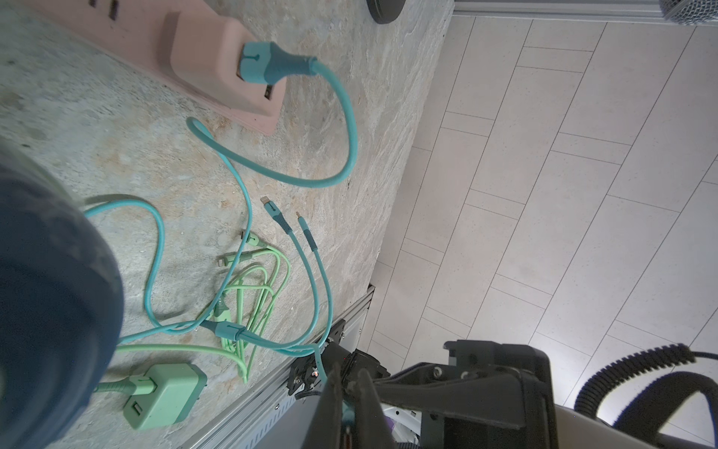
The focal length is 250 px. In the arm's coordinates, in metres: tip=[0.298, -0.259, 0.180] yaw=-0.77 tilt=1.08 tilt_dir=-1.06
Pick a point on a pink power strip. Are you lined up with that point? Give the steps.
Pink power strip: at (128, 28)
Spot straight below the gripper: (118, 233)
Error right in the picture ≈ 0.041 m
Error up in the picture ≈ 0.093 m
Picture right, in the arm's axes = (cos(yaw), sin(yaw)) = (cos(-0.77), sin(-0.77)) = (0.718, -0.696)
Picture up, in the arm's axes = (-sin(yaw), cos(yaw)) = (0.696, 0.718)
Move = error right · picture right + error up · picture up = 0.041 · (0.718, -0.696) + 0.093 · (0.696, 0.718) = (0.094, 0.038) m
Target = tip + move = (0.298, -0.259) + (0.094, 0.038) = (0.392, -0.221) m
Distance to move = √(0.094² + 0.038²) = 0.101 m
Lined up (within 0.02 m)? 0.101 ≥ 0.02, so no
